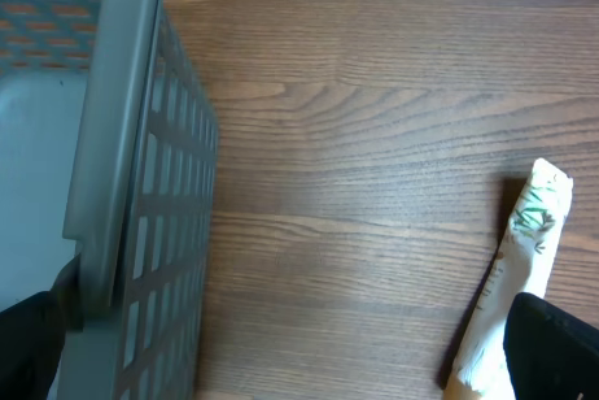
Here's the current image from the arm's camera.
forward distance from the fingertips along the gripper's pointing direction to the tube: 193 mm
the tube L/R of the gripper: right
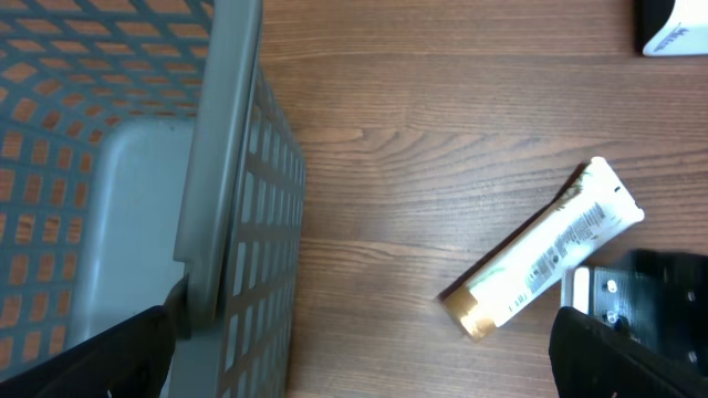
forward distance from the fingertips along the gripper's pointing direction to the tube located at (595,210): 205 mm
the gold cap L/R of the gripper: right
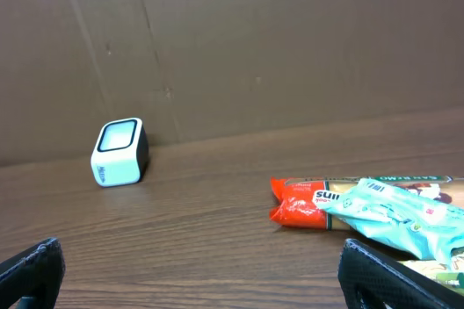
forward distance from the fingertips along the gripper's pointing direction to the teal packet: 124 mm
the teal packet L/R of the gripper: right
